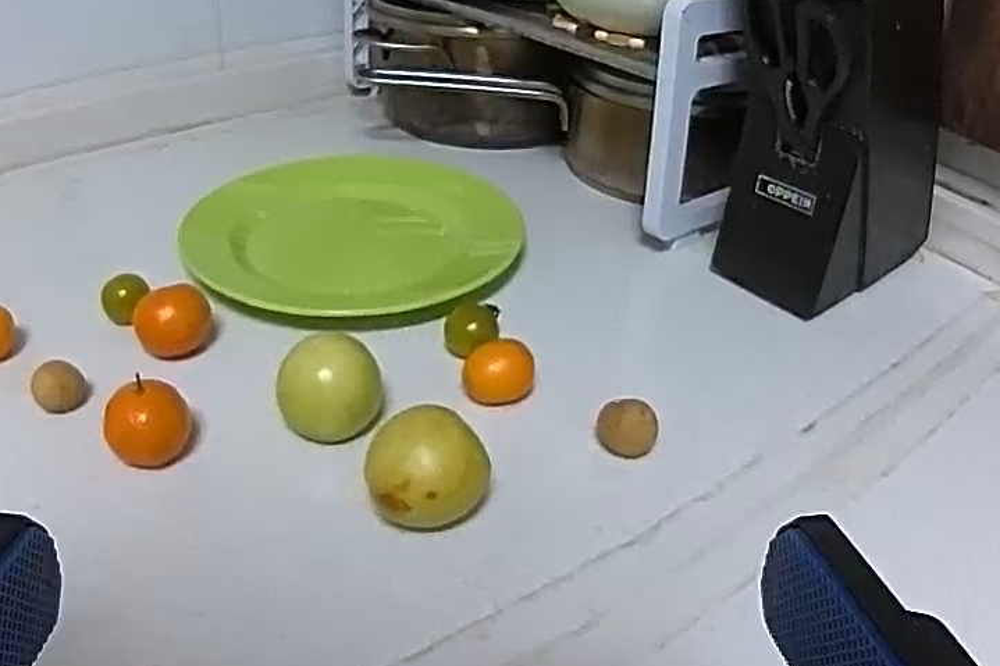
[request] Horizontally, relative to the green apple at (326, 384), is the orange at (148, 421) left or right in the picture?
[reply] left
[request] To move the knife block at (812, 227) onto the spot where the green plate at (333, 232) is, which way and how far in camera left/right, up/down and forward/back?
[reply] 28.3 cm left, 0.1 cm down, 10.4 cm forward
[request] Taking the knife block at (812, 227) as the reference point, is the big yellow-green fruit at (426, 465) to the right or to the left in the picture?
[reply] left
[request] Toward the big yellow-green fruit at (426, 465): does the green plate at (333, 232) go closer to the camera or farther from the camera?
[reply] closer
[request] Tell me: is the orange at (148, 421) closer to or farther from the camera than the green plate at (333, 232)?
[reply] closer
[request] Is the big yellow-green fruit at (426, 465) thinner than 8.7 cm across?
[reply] yep
